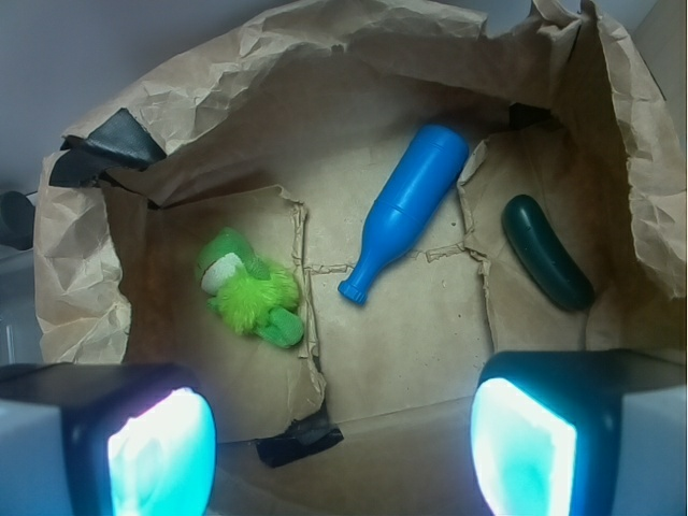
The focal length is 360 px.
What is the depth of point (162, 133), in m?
0.130
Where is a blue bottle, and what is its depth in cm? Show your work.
Pixel: (406, 206)
Opposite edges: (349, 299), (453, 130)
Size in pixels = √((453 − 349)² + (299 − 130)²) = 198 px
Real size ≈ 10.9 cm
Distance from the camera = focal length × real size / size in pixels = 360 × 10.9 / 198 = 19.8 cm
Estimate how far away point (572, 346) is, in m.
0.195
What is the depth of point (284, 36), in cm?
14.5
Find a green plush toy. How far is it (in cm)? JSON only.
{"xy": [248, 288], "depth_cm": 18.8}
